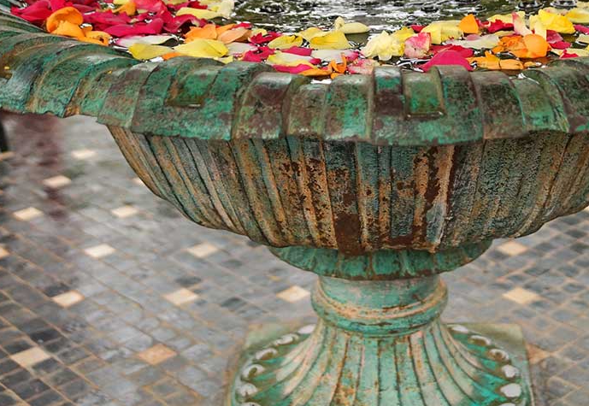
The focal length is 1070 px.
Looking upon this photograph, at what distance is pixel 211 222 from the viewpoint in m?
2.51

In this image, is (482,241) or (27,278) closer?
(482,241)

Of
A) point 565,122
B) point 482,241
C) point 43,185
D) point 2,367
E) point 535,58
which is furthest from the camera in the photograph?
point 43,185

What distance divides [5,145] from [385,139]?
3.45 metres

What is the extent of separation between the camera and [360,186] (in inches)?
85.4

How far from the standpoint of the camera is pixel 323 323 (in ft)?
9.77

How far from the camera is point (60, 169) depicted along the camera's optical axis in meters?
4.70

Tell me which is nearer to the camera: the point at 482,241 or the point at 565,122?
the point at 565,122

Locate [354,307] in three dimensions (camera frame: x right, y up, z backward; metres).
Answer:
(0.16, -0.27, -2.77)

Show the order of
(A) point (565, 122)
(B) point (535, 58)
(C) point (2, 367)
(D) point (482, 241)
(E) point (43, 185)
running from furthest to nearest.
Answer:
(E) point (43, 185) > (C) point (2, 367) > (D) point (482, 241) > (B) point (535, 58) > (A) point (565, 122)

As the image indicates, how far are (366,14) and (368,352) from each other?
895mm

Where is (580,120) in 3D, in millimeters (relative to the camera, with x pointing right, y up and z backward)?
(481, 138, -1769)

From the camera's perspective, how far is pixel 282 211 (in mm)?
2283

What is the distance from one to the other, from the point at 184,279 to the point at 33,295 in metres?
0.50

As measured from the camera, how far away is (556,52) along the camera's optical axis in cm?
218

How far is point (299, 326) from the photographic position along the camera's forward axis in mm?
3443

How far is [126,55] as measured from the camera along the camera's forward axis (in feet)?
7.04

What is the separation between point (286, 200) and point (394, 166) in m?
0.25

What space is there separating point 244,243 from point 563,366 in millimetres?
1367

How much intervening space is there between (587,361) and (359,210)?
4.38ft

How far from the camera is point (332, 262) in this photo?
2.62m

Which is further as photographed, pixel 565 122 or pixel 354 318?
pixel 354 318

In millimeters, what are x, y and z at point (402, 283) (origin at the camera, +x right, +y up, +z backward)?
(277, -207, -2743)
